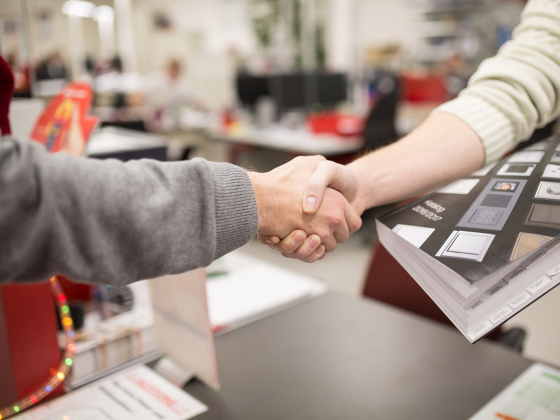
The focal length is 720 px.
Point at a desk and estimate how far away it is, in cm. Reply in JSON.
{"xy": [270, 136], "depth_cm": 396.5}
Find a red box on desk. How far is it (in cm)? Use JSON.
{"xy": [336, 124], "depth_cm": 385.2}
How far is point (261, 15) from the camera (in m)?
5.712
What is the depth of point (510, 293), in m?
1.364
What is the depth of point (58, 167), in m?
1.289
